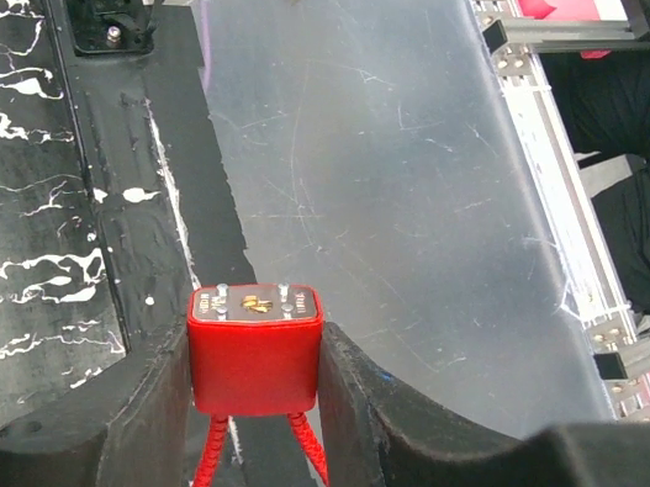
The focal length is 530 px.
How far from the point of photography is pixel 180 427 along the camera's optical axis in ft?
0.366

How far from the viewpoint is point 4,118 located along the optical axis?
0.398 meters

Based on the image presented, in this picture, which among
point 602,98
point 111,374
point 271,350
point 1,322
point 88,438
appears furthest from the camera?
point 602,98

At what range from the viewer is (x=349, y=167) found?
1.795 feet

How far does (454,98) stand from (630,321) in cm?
34.2

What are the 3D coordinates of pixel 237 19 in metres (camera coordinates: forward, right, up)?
(0.530, -0.088, 0.222)

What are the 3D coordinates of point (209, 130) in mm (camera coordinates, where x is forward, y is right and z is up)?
(482, -106, 103)

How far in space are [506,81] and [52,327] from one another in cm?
59.5

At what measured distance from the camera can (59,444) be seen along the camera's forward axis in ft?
0.187

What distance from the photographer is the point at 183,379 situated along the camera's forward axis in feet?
0.387

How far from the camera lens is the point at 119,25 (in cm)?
45.9

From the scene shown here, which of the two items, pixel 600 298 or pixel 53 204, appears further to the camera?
pixel 600 298

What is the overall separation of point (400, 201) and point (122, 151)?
0.922ft

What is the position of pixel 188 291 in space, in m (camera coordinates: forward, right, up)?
(0.436, -0.115, -0.040)

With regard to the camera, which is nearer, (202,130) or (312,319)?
(312,319)

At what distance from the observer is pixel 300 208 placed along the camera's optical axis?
50.7 centimetres

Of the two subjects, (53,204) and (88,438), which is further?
(53,204)

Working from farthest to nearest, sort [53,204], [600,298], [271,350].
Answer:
[600,298] > [53,204] > [271,350]

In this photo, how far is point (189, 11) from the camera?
0.506m

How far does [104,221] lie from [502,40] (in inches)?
20.90

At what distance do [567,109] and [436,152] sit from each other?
1.612 feet

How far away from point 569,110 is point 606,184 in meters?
0.206

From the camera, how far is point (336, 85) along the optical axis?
56.6cm
